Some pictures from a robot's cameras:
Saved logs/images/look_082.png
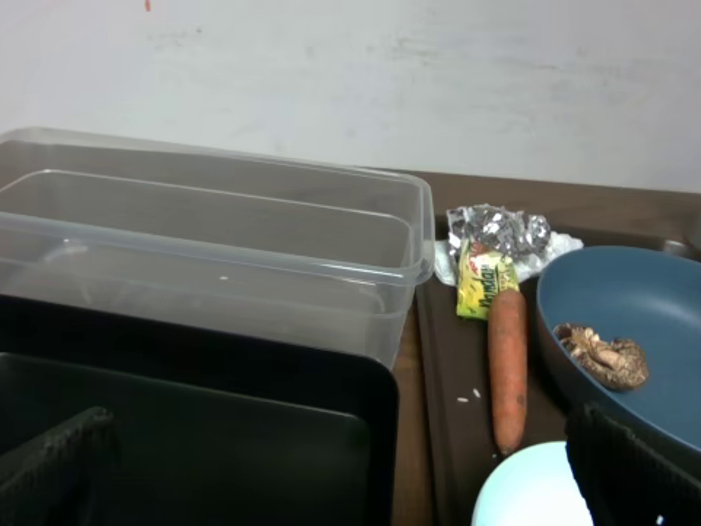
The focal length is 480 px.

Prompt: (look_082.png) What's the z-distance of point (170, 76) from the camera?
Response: 54.6 cm

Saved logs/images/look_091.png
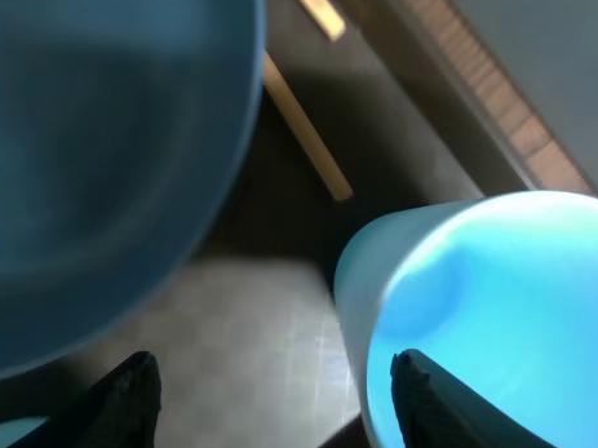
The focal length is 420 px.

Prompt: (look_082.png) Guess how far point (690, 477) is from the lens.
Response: 6.5 cm

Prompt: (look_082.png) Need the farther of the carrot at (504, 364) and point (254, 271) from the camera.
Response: The carrot at (504, 364)

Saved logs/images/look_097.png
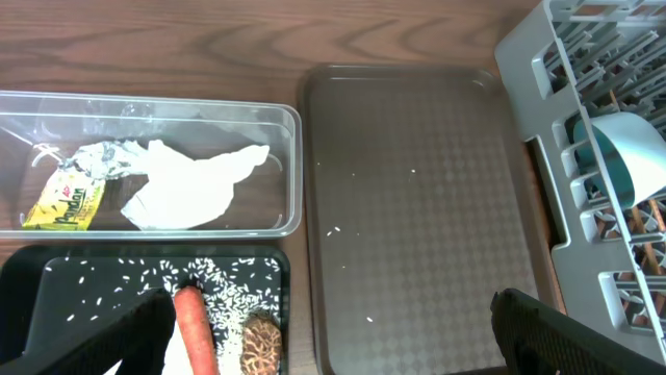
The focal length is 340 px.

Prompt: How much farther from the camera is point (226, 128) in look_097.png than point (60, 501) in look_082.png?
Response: 29.9 cm

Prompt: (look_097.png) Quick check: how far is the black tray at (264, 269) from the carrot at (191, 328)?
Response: 9.3 cm

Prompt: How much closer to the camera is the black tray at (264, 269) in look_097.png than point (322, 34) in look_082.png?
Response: 13.9 cm

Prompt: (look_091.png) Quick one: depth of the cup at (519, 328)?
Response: 13.9 cm

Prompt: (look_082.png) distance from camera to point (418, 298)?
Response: 37.4 cm

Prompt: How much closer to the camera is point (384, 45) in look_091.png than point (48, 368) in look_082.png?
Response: 12.5 cm

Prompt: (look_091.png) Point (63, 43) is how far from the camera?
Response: 14.9 cm

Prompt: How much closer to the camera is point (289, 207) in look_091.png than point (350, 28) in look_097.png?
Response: 33.1 cm

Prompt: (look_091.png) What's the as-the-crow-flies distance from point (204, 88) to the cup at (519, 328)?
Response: 13.1 cm

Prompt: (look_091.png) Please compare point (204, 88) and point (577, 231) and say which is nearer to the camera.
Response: Point (577, 231)

